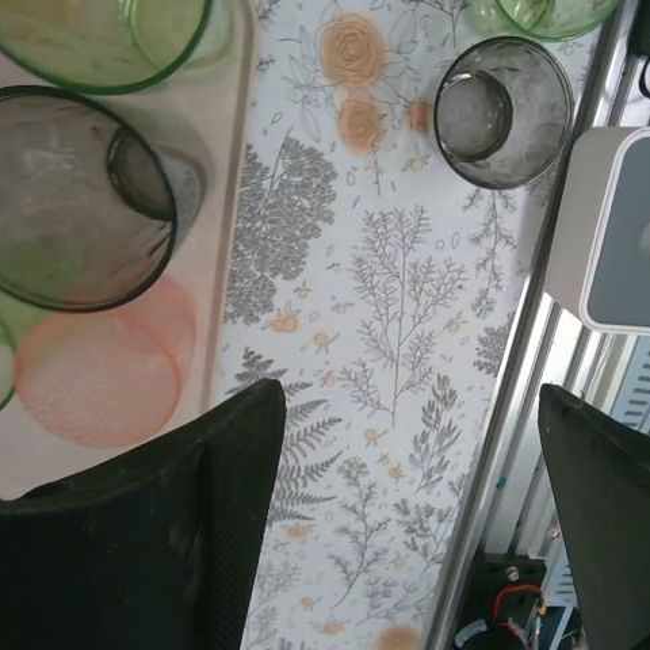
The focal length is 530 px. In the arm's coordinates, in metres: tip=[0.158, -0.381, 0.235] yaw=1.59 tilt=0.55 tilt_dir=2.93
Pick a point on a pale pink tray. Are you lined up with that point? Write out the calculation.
Pale pink tray: pixel (203, 98)
Going straight down, the gripper lands at: (366, 246)
Gap right in the image ~ -0.094 m
Gap up in the image ~ 0.092 m
Image right, in the arm's axes = (cos(yaw), sin(yaw)) = (cos(1.59), sin(1.59)) = (-0.019, 1.000)
Image up, in the arm's axes = (-sin(yaw), cos(yaw)) = (-1.000, -0.019)
Move = gap right * image right + gap up * image up = -0.094 * (-0.019, 1.000) + 0.092 * (-1.000, -0.019) = (-0.090, -0.096) m
Target = tip + move = (0.158, -0.381) + (-0.090, -0.096) = (0.068, -0.477) m
Length of the move = sqrt((-0.090)**2 + (-0.096)**2) = 0.132 m
Lined up (within 0.02 m)? 0.132 >= 0.02, so no
